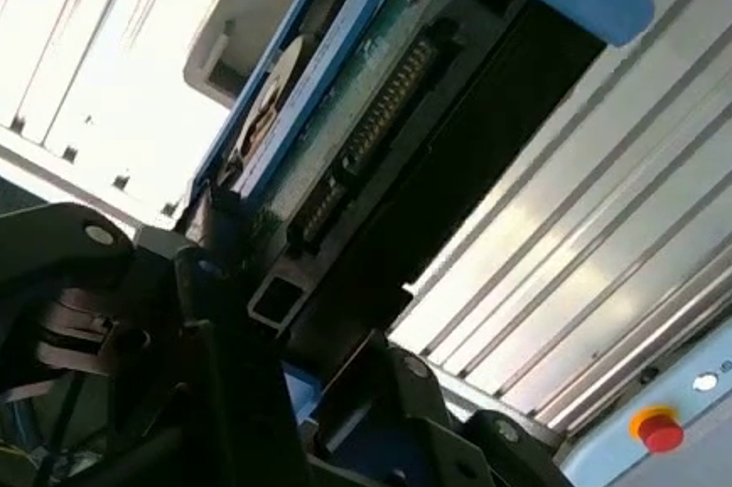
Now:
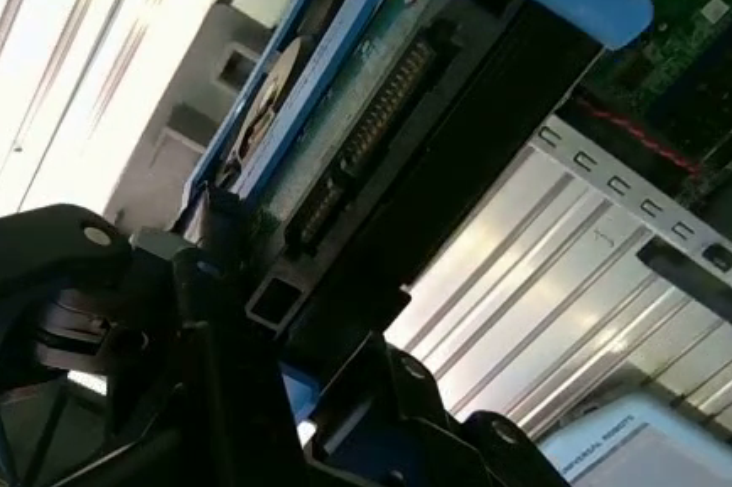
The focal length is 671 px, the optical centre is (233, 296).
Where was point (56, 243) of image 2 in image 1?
on the gripper
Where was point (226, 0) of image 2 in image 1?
out of view
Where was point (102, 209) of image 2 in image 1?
[204, 23]
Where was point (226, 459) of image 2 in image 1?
on the gripper
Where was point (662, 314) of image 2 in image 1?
out of view
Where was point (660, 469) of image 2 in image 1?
out of view
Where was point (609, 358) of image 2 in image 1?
out of view
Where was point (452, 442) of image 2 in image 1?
on the gripper
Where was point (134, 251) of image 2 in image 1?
on the gripper
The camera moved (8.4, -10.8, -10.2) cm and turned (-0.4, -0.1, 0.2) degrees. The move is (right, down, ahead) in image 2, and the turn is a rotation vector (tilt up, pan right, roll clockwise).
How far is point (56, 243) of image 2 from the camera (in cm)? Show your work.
In image 1: it moves with the camera, so can't triangulate
Estimated depth: about 10.6 cm
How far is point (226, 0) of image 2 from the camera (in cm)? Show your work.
In image 1: out of view, so can't triangulate
Estimated depth: about 43.9 cm
